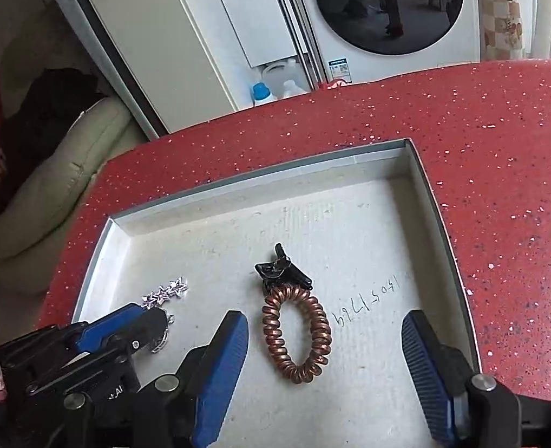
[request] How far apart are the spot at 252,17 and the spot at 246,53 in real space, point to point (millimetres)? Use a full sentence.
[reply] The straight-line distance between the spot at 252,17 and the spot at 246,53 is 154 millimeters.
[request] How far apart are the spot at 322,109 and the spot at 537,87 in real space, point to point (millimetres)? Use a full sentence.
[reply] The straight-line distance between the spot at 322,109 and the spot at 537,87 is 248 millimeters.
[request] How far apart are the spot at 113,211 and the spot at 102,251 in real space, point to point (millimetres)? Use a full sentence.
[reply] The straight-line distance between the spot at 113,211 and the spot at 102,251 is 115 millimeters.
[request] Need depth of the spot at 252,17 from the camera. Use millimetres. Use a full sentence.
[reply] The distance from the camera to the spot at 252,17 is 1012 millimeters.
[request] Under 740 millimeters from the camera, the spot at 113,211? Answer yes or no.
[reply] Yes
[request] What's the z-distance of the spot at 537,87 from the camera (millimetres)? Use a full sentence.
[reply] Along the camera's viewing axis, the spot at 537,87 is 257 millimeters out.
